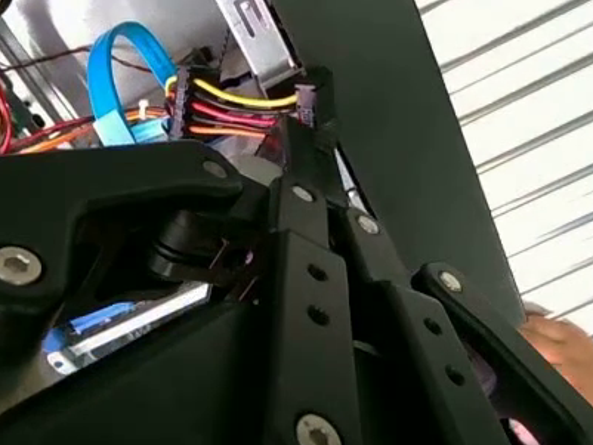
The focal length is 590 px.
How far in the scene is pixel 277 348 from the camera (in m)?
0.075

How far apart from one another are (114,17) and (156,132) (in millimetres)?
96

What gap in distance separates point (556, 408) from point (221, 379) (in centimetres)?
5.8

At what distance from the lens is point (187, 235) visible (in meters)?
0.108

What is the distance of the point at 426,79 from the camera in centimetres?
17.3

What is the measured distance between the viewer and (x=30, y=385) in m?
0.070

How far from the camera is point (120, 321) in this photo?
9.02 inches

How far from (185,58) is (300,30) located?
0.513ft

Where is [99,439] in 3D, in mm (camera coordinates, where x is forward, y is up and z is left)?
(60, -22, 20)

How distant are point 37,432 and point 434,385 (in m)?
0.052

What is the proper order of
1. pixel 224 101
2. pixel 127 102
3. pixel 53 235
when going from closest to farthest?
pixel 53 235
pixel 224 101
pixel 127 102

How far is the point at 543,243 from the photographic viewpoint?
0.443m

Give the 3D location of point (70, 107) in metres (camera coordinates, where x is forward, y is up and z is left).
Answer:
(0.337, 0.069, 0.135)

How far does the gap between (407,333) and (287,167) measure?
0.053 metres

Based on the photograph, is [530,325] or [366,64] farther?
[530,325]

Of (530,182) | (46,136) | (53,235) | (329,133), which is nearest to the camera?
(53,235)

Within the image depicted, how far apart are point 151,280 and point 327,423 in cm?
5.3

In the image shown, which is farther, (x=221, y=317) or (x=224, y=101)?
(x=224, y=101)

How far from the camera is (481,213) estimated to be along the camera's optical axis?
0.663ft

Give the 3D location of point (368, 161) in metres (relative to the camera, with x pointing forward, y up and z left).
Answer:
(0.186, 0.019, -0.023)

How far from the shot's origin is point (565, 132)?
397 mm

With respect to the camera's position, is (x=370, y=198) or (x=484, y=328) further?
(x=370, y=198)

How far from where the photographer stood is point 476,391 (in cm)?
8.7
